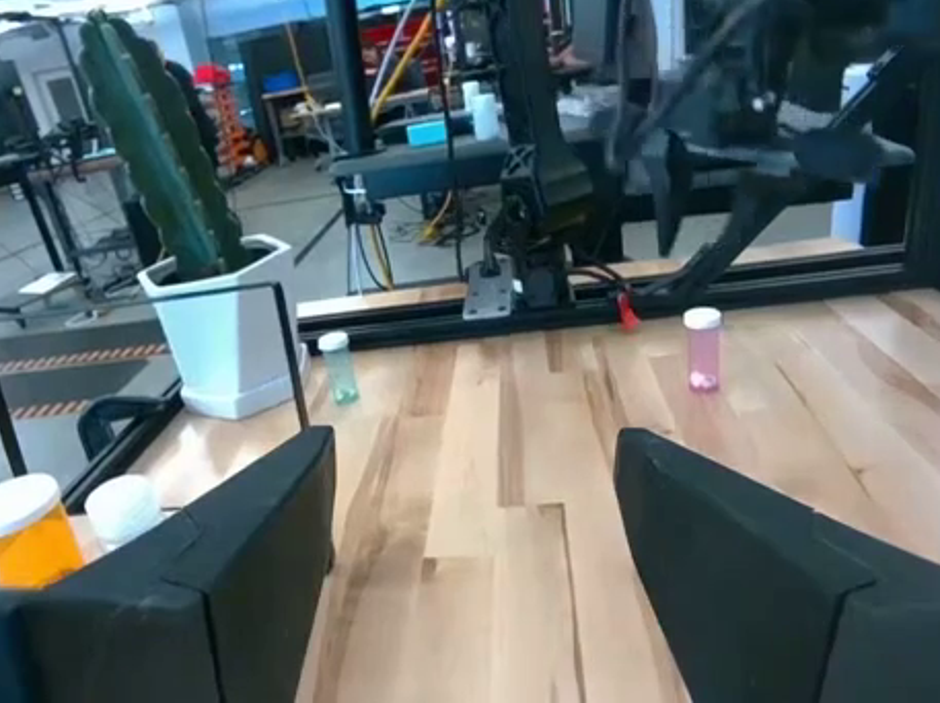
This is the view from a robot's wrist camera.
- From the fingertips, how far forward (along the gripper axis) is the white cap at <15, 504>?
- Approx. 18.3 cm
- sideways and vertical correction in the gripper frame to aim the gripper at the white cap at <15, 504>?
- Left by 21.0 cm; down by 13.4 cm
